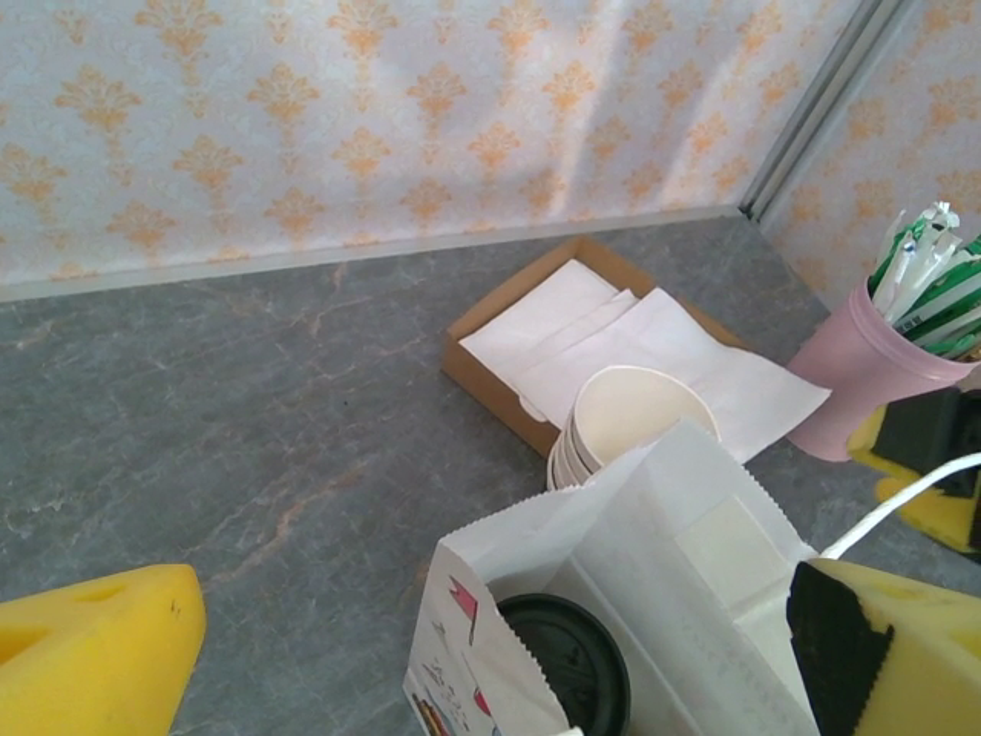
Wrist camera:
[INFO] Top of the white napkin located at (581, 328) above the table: 30 millimeters
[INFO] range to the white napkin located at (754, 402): 514 millimeters
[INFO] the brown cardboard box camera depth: 538 millimeters
